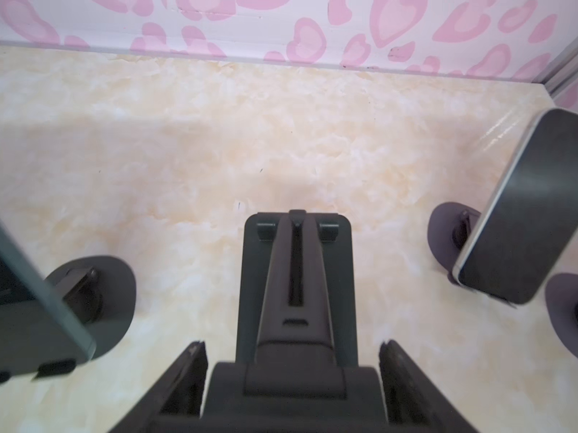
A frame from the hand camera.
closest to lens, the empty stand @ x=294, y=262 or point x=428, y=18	The empty stand @ x=294, y=262.
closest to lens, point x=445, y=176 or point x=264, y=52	Point x=445, y=176.
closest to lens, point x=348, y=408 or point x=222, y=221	Point x=348, y=408.
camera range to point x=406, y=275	9.5 inches.
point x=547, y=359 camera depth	8.7 inches.
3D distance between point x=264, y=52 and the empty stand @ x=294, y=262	14.2 inches.
